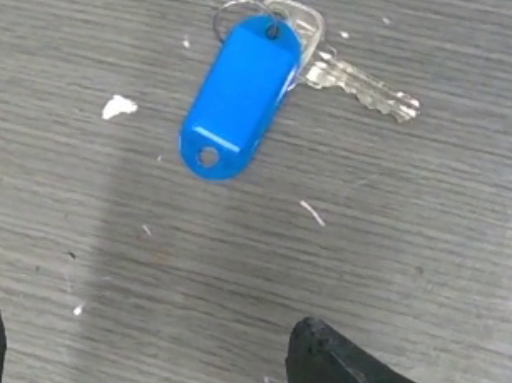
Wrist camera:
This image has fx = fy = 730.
Side to side, the width of the blue plastic tag is about 22 millimetres.
Along the camera's viewing axis, the blue plastic tag is 204 millimetres out.
Based on the photo, the length of the blue plastic tag is estimated at 49 millimetres.
